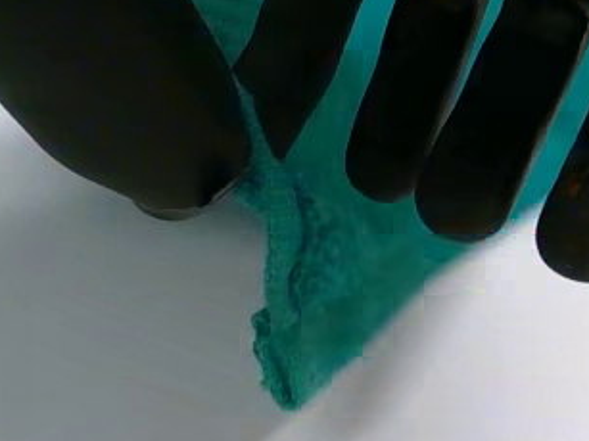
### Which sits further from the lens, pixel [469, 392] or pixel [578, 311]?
pixel [578, 311]

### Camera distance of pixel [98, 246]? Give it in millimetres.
about 174mm

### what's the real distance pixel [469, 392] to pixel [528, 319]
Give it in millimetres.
about 40mm

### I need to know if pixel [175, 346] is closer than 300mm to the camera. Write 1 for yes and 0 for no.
1

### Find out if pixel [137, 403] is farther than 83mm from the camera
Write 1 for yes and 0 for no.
1

